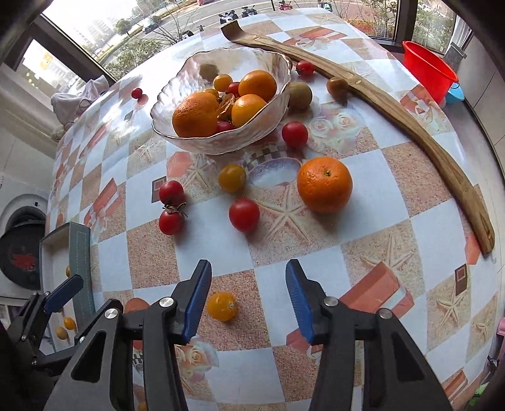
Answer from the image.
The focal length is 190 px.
Question: Would the red cherry tomato located at 244,211 go between two walls 9 mm apart? Answer yes or no.
Answer: no

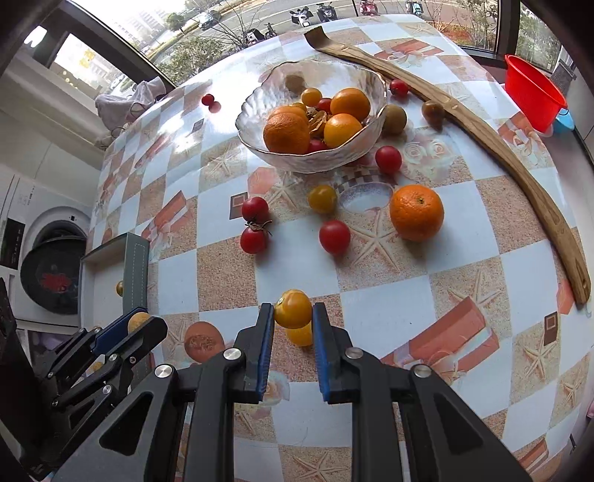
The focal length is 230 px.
Question: Would the smooth red tomato located at 254,210 go between two walls 49 mm apart? Answer yes or no.
Answer: yes

